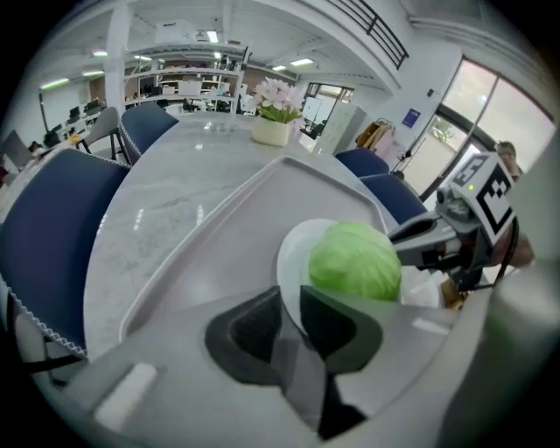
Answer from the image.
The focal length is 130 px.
Is the spot at (229, 117) less than 100cm away from where the picture was taken? Answer: yep
More than 4cm between the camera and the spot at (322, 315)? Answer: yep
From where the camera is, is the spot at (407, 242) the more distant one compared to the spot at (228, 119)? Answer: nope
What's the camera's distance to the spot at (284, 328)? Report lengths in centimeters. Answer: 10.5
Which one is deeper in the image, the spot at (332, 145) or the spot at (356, 185)? Answer: spot at (332, 145)
How distant is the spot at (228, 119) from the spot at (322, 315)? Report lengths in centimeters. Answer: 80.0
Please estimate how far the spot at (284, 328) lies from the spot at (332, 145). Report lengths in centimeters. Answer: 468.8
